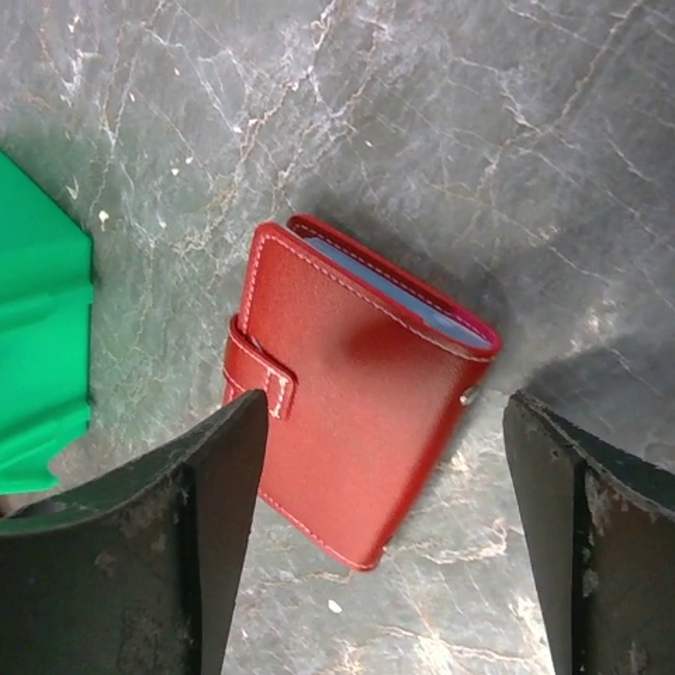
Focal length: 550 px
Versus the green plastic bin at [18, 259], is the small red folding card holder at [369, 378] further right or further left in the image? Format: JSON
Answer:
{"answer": "right"}
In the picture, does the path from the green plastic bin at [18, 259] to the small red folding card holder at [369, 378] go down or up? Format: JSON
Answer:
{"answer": "down"}
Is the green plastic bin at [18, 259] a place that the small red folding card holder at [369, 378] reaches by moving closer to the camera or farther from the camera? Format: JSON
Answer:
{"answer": "farther"}
